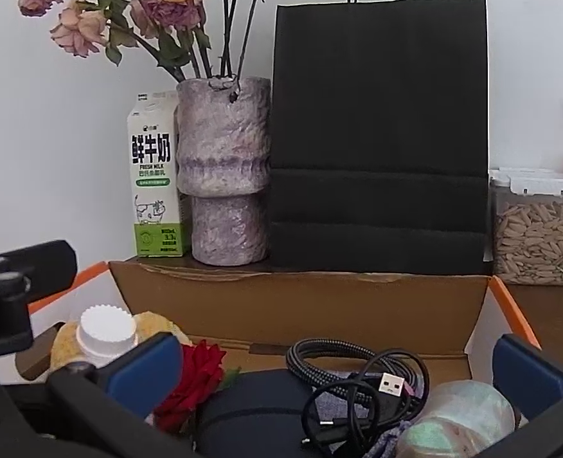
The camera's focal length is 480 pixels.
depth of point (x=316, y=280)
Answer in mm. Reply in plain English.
In camera coordinates, point (x=316, y=280) has a depth of 365 mm.

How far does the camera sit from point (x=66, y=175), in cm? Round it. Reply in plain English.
From the viewpoint of this photo, point (x=66, y=175) is 84 cm away.

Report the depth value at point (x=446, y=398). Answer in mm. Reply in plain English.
The estimated depth of point (x=446, y=398) from the camera is 207 mm.

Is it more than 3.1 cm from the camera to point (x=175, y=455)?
yes

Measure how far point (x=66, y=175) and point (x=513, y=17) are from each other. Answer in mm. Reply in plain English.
The distance separating point (x=66, y=175) and point (x=513, y=17) is roughly 792 mm.

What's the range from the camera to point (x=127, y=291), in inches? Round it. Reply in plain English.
In this image, the depth of point (x=127, y=291) is roughly 16 in.

